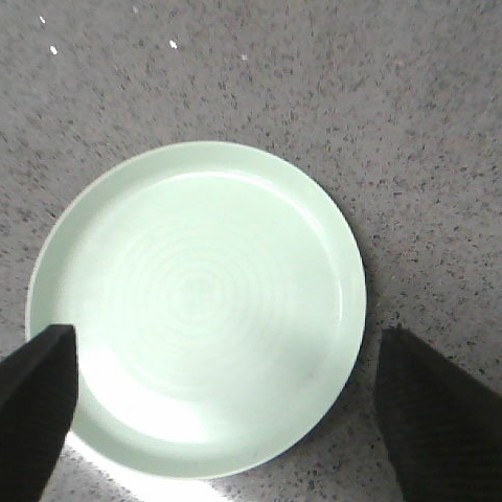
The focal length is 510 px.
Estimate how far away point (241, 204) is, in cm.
31.6
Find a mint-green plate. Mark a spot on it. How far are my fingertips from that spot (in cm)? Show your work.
Where the fingertips would meet: at (232, 359), depth: about 12.0 cm
Mint-green plate: at (196, 309), depth: about 29.6 cm
Forward = object depth - fingertip depth = 29.6 - 12.0 = 17.6 cm
Right of the fingertips: about -2.1 cm
Down from the fingertips: about 1.5 cm
Distance = sqrt(forward^2 + right^2 + down^2) = sqrt(17.6^2 + (-2.1)^2 + 1.5^2) = 17.8 cm
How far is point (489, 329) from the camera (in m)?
0.275
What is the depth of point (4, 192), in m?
0.340
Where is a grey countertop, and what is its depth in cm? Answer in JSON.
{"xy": [442, 127], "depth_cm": 32.1}
